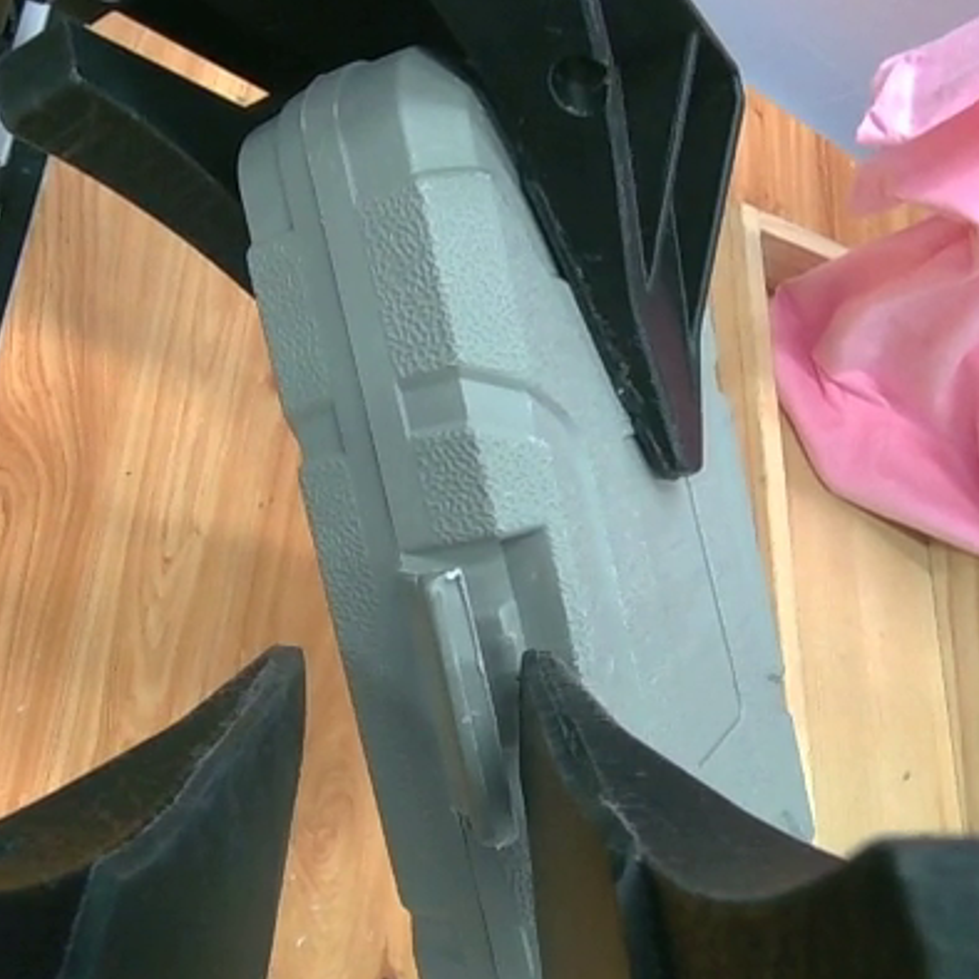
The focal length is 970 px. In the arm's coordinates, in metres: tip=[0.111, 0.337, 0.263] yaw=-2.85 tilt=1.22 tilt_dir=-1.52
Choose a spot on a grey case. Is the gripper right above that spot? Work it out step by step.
Grey case: at (493, 520)
Going straight down, the gripper lands at: (408, 672)
Gap right in the image ≈ 0.004 m
Gap up in the image ≈ 0.021 m
Image right, in the arm's axes = (cos(yaw), sin(yaw)) = (cos(-2.85), sin(-2.85)) = (-0.958, -0.287)
Image up, in the arm's axes = (-sin(yaw), cos(yaw)) = (0.287, -0.958)
Move = gap right × image right + gap up × image up = 0.004 × (-0.958, -0.287) + 0.021 × (0.287, -0.958) = (0.002, -0.021) m
Target = tip + move = (0.111, 0.337) + (0.002, -0.021) = (0.113, 0.316) m
Distance to move = √(0.002² + (-0.021)²) = 0.021 m
Lined up (within 0.02 m)? 0.021 ≥ 0.02, so no
